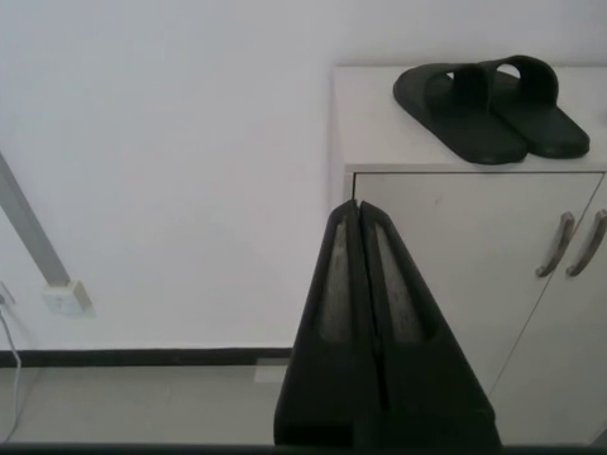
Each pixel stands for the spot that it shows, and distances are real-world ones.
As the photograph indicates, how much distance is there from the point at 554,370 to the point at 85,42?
915 millimetres

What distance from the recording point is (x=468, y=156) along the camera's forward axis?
0.408 meters

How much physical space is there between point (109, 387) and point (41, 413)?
16.4cm

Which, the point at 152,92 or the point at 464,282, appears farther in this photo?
the point at 152,92

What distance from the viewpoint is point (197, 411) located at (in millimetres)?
1053

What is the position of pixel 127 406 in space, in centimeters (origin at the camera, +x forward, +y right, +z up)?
(106.4, -45.1, -45.8)

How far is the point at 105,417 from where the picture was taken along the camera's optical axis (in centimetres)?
104.6

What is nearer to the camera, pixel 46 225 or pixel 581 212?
pixel 581 212

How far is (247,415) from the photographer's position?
41.15 inches

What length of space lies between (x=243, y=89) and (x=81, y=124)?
28.6 cm

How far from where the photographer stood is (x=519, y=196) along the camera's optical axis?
0.437 m

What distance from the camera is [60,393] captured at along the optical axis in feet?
3.581

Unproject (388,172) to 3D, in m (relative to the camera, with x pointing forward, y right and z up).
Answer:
(0.415, 0.086, 0.055)

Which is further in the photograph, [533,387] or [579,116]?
[533,387]

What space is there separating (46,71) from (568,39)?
83.4 cm

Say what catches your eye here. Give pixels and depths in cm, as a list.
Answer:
- cabinet (429, 151): 42.8 cm

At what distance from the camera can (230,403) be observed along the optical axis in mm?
1064

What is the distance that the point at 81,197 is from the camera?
0.810 meters
